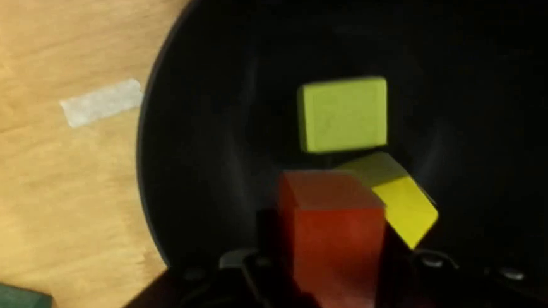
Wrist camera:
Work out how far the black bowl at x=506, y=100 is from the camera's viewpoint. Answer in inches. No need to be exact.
approx. 8 in
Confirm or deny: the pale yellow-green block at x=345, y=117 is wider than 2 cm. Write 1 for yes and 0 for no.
1
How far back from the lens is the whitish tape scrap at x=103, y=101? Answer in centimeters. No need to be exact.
approx. 22 cm
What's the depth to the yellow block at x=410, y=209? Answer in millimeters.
approx. 192 mm
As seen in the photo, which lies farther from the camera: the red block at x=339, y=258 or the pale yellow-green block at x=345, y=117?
the pale yellow-green block
